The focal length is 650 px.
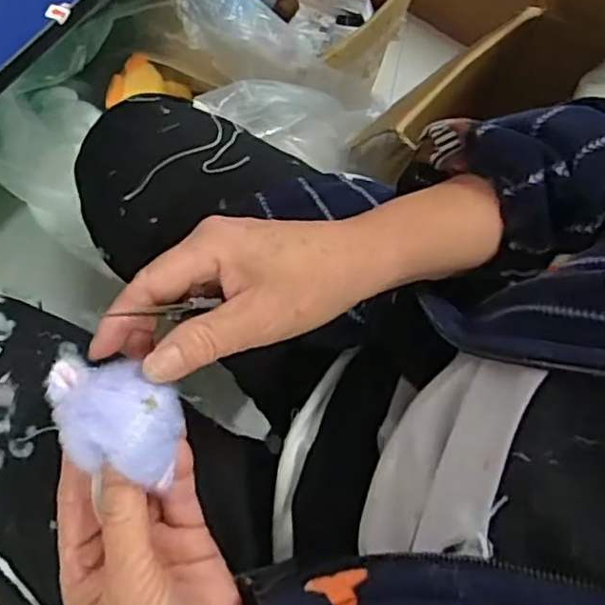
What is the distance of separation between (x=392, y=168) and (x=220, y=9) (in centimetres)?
24.5

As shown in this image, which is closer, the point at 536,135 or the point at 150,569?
the point at 150,569

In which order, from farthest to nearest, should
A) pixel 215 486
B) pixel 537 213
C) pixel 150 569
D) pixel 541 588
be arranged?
pixel 215 486 → pixel 537 213 → pixel 150 569 → pixel 541 588

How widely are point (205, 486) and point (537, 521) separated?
0.22 meters

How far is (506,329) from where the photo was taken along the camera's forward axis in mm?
288

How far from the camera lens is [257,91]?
2.211 ft

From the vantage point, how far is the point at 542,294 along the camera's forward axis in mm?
284

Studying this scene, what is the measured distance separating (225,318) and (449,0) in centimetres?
92.1

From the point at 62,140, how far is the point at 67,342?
1.189 feet

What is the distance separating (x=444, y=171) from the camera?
370mm

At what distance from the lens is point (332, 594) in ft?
0.85

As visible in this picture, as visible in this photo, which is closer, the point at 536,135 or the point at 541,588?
the point at 541,588

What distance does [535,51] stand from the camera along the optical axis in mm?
719

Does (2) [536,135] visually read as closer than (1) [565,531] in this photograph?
No

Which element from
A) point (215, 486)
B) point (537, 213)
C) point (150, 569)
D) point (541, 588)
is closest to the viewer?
point (541, 588)

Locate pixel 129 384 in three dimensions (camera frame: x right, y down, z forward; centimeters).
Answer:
(-7.7, 3.3, 28.8)

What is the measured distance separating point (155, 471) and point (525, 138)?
0.23 m

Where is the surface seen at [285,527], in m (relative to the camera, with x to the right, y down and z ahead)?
(-0.013, 0.105, 0.357)

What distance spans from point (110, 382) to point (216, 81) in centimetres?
53.7

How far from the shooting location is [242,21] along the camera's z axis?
2.152ft

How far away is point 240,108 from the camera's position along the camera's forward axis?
676 mm

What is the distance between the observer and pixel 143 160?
1.453 ft

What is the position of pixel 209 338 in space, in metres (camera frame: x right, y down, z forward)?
(-0.043, 0.013, 0.291)
